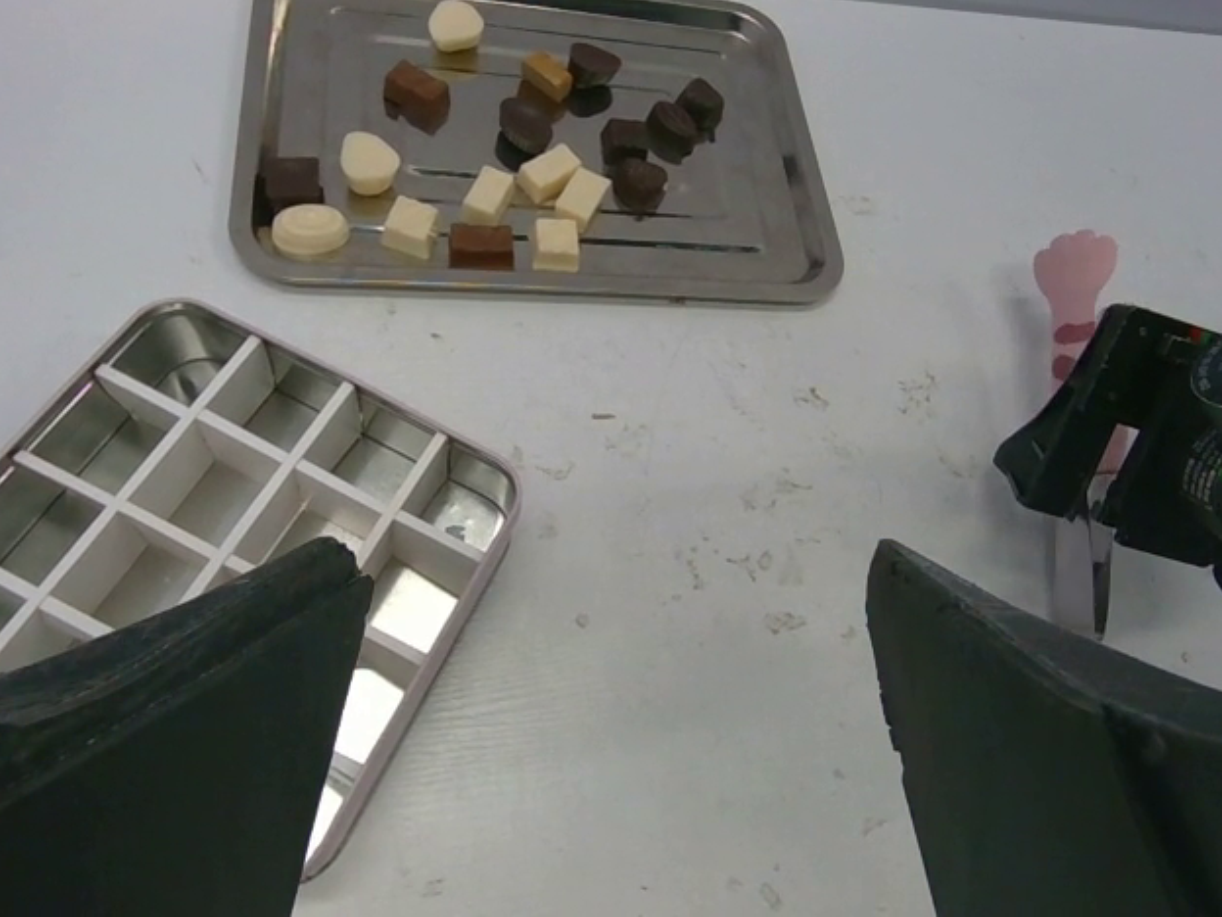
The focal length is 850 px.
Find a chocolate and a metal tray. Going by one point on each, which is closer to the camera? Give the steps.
Chocolate: at (482, 241), depth ~ 46.2 cm
Metal tray: at (735, 245), depth ~ 51.9 cm
Compare the depths: 46.2 < 51.9
Closer: chocolate
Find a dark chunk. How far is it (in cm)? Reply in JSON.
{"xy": [625, 142], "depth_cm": 52.1}
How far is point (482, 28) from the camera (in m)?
0.55
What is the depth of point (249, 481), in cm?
37.8
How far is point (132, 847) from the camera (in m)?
0.08
